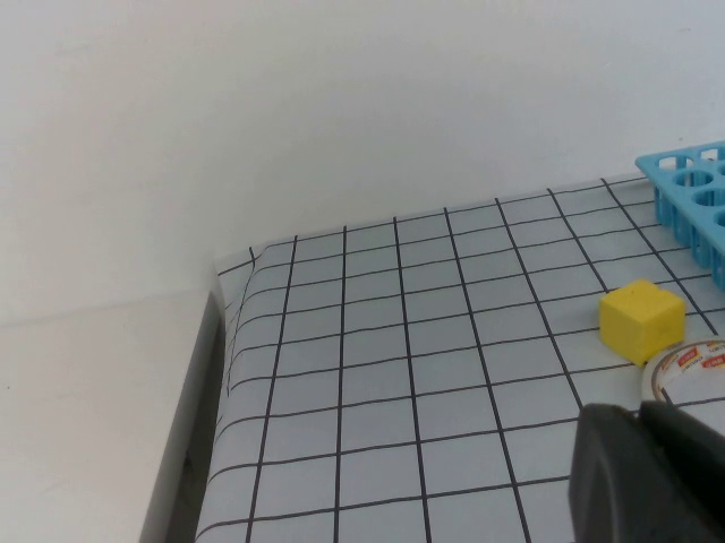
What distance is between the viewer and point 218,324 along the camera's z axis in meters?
0.703

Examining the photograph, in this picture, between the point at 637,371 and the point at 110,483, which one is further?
the point at 110,483

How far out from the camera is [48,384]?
2.050 feet

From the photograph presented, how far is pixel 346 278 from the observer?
1.970 feet

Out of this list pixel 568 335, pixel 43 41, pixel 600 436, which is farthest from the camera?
pixel 43 41

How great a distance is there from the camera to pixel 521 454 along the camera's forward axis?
393 millimetres

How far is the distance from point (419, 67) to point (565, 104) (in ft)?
0.444

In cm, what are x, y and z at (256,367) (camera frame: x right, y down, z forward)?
(-8.1, 6.7, 51.3)

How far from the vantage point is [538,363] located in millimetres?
456

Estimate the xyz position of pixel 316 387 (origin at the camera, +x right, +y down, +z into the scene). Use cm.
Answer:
(-3.4, 7.7, 48.0)

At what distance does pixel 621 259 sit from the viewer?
1.780ft

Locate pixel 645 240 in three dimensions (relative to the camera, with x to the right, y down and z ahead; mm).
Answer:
(226, -30, 560)

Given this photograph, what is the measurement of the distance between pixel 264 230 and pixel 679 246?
377 mm

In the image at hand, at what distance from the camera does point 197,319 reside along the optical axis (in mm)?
674

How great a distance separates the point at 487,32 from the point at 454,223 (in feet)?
0.559

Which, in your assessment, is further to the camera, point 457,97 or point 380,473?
point 457,97

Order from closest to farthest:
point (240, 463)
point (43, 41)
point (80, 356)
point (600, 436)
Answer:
1. point (600, 436)
2. point (240, 463)
3. point (43, 41)
4. point (80, 356)

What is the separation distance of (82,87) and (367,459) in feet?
1.383

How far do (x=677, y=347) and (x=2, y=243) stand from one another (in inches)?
24.36

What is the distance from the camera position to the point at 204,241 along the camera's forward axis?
697mm

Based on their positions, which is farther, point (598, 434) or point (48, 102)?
point (48, 102)

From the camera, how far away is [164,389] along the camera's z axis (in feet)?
1.920

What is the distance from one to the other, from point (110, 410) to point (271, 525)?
0.817ft
